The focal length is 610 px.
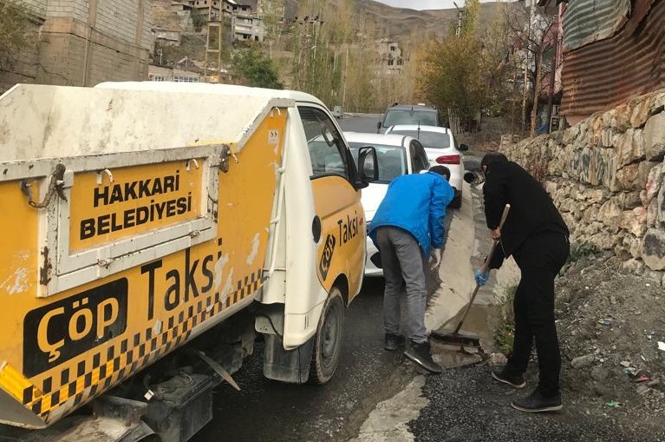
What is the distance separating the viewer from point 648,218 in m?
5.94

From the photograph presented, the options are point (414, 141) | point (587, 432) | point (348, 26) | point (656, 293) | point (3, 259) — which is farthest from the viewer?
point (348, 26)

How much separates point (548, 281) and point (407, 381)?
4.54 feet

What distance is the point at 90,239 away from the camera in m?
2.25

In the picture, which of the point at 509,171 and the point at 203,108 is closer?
the point at 203,108

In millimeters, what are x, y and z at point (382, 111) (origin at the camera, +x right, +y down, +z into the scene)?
(6253, -13584, 76188)

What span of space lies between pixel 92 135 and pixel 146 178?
1.58m

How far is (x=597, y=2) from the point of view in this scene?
924cm

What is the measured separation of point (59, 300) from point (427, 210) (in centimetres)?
369

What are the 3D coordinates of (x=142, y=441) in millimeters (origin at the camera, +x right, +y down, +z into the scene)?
(-825, 957, 2662)

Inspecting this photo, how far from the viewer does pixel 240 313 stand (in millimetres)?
3881

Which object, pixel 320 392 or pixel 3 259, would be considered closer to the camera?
pixel 3 259

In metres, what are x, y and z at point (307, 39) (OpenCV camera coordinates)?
(-2.53, -18.24, 61.69)

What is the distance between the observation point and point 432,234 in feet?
17.7

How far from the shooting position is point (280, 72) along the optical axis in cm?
6378

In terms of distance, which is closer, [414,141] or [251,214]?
[251,214]

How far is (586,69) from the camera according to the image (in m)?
10.2

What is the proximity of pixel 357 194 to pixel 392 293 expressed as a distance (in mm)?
952

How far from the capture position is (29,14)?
2131cm

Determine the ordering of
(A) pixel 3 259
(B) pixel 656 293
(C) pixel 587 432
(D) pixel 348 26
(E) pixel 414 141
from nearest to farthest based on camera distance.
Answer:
1. (A) pixel 3 259
2. (C) pixel 587 432
3. (B) pixel 656 293
4. (E) pixel 414 141
5. (D) pixel 348 26

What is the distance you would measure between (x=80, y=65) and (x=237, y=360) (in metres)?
23.0

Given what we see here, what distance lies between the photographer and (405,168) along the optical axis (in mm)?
8875

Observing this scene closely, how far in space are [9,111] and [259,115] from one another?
1.52 meters
